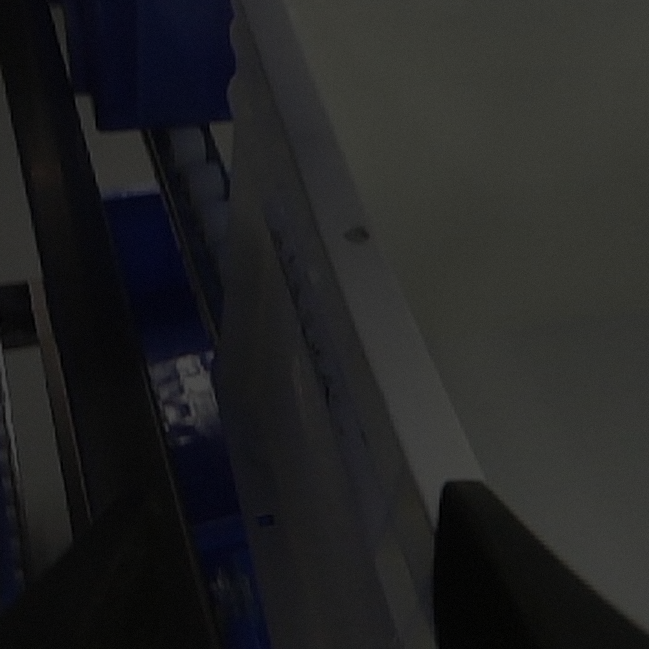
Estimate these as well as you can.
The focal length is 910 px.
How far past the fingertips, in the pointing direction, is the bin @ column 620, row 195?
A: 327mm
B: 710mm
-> A
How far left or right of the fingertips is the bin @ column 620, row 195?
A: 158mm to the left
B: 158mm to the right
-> B
